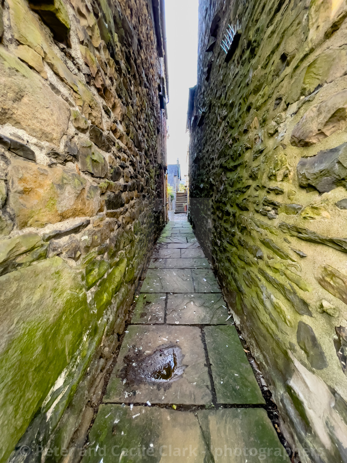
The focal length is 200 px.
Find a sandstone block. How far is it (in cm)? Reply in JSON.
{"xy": [48, 195], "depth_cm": 82.1}
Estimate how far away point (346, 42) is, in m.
0.727
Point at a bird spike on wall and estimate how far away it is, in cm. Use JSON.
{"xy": [229, 36], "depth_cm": 179.0}
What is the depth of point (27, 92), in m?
0.733
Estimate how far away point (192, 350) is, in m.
1.314
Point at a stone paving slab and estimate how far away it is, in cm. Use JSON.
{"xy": [161, 368], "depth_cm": 120.3}
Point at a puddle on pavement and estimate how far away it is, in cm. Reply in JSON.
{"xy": [153, 366], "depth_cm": 121.8}
